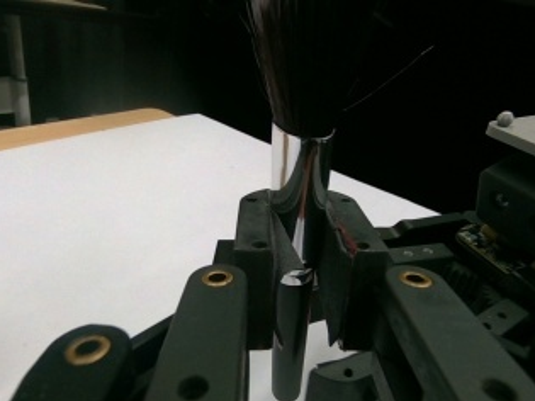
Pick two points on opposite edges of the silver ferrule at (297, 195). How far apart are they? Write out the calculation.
Real size ~ 1.3 cm
Edges: (272, 194), (324, 197)
Size in pixels = sqrt((324 - 272)**2 + (197 - 194)**2) = 52 px
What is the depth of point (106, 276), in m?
0.27
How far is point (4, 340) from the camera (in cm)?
20.9
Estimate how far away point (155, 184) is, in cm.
40.2
